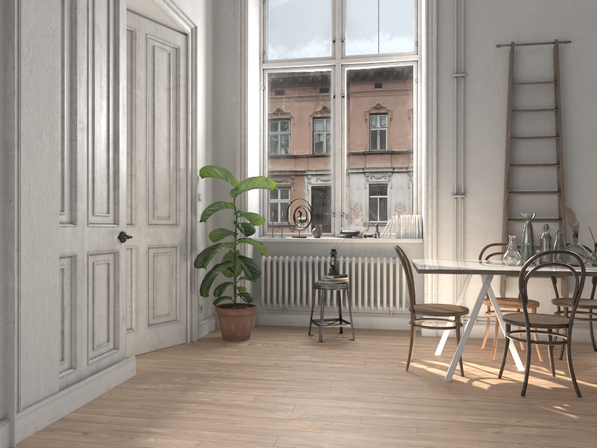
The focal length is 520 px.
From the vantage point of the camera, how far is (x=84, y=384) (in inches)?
121

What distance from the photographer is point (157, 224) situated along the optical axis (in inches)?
175

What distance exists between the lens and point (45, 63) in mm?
2765

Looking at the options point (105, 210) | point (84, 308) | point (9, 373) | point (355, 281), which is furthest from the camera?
point (355, 281)

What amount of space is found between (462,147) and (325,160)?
4.90ft

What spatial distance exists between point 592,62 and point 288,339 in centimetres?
382

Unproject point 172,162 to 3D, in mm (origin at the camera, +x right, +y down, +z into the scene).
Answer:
(-1123, -587, 4599)

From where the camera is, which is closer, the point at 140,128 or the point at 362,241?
the point at 140,128

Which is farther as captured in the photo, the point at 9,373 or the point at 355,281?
the point at 355,281

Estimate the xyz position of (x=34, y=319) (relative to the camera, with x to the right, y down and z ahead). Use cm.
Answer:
(-137, 47, 268)

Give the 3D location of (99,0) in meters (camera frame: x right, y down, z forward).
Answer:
(-1.29, -1.48, 3.36)

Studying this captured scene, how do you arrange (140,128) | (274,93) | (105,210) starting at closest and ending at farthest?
(105,210)
(140,128)
(274,93)

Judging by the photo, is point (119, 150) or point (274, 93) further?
point (274, 93)

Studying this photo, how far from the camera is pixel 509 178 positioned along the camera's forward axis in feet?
15.8

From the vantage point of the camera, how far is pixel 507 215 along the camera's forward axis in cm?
481

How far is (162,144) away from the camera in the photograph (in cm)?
450

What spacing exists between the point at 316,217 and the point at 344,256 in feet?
1.91

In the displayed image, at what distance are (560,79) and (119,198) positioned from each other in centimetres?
407

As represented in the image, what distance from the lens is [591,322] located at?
4385mm

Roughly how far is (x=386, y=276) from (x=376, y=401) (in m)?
2.18

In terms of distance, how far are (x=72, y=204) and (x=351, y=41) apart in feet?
12.4

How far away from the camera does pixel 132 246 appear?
420 cm

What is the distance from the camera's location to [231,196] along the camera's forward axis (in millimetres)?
5390
